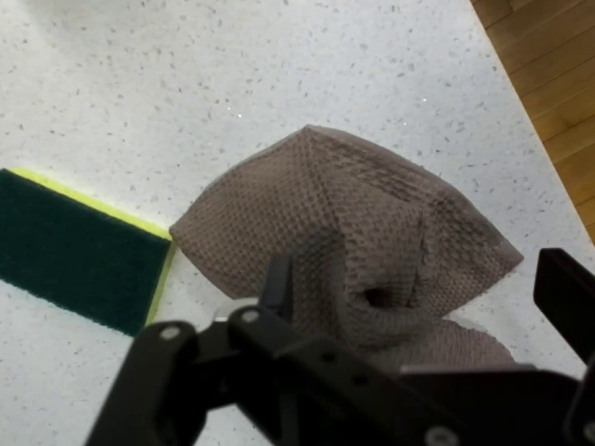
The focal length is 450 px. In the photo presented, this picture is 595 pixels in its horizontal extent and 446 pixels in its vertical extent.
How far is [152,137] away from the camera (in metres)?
0.271

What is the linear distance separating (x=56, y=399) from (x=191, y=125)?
230mm

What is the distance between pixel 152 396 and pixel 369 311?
159 mm

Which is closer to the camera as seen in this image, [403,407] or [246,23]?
[403,407]

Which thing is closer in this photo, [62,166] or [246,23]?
[246,23]

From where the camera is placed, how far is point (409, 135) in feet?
0.794

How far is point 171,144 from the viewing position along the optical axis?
270 mm

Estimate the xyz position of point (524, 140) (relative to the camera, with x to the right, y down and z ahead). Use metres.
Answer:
(0.120, -0.043, 0.231)

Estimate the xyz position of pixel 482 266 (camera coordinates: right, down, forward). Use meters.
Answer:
(0.105, 0.024, 0.249)

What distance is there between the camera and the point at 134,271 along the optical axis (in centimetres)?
28.0

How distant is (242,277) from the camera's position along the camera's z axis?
9.87 inches

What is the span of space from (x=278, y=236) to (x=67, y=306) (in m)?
0.155

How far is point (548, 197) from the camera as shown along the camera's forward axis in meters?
0.236

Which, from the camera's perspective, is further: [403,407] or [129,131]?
[129,131]

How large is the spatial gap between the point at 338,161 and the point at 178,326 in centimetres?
14.4

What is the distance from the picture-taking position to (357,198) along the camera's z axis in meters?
0.221

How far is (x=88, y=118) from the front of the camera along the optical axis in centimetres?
27.5

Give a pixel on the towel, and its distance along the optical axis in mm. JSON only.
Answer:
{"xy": [362, 229], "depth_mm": 215}
